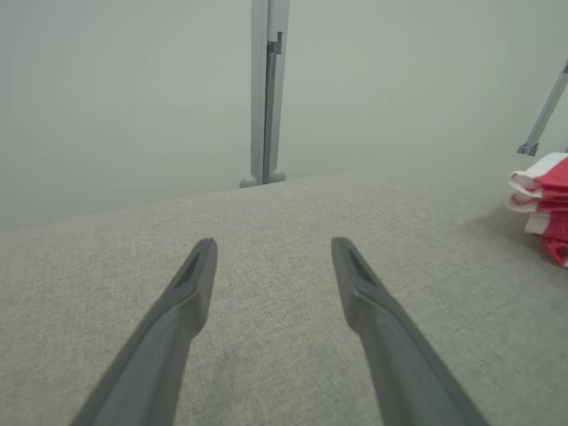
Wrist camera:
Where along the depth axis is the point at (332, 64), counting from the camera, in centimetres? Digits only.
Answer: 59.1
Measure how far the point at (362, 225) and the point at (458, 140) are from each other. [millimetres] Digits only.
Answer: 808
